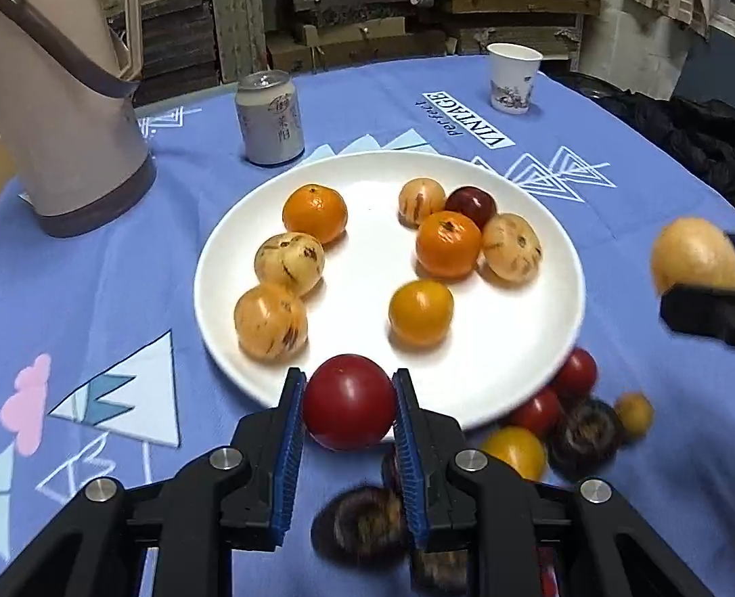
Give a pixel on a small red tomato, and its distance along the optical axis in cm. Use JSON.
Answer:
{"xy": [350, 401], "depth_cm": 10.5}

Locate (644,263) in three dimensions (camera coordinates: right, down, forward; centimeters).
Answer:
(24.0, -2.7, 30.2)

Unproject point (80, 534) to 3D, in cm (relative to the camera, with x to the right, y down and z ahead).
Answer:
(-4.9, 4.2, 5.1)

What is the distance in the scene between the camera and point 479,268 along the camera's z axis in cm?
29.4

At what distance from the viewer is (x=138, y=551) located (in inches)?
2.40

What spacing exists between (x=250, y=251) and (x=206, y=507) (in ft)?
0.831

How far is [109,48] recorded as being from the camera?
299mm

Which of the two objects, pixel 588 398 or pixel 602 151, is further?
pixel 602 151

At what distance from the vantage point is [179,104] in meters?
1.145

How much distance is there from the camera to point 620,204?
0.357 metres

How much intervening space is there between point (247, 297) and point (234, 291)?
0.168 feet

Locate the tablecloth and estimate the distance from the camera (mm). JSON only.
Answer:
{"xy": [91, 290], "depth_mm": 304}

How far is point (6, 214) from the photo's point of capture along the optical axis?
0.391m

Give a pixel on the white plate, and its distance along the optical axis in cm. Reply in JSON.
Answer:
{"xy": [551, 341], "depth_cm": 22.9}

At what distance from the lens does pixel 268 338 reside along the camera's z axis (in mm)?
219

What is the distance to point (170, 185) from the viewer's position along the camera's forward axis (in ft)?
1.335

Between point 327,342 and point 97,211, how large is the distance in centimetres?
29.7

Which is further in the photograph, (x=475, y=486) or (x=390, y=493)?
(x=390, y=493)

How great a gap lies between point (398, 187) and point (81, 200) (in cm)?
31.8

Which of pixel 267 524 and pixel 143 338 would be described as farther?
pixel 143 338
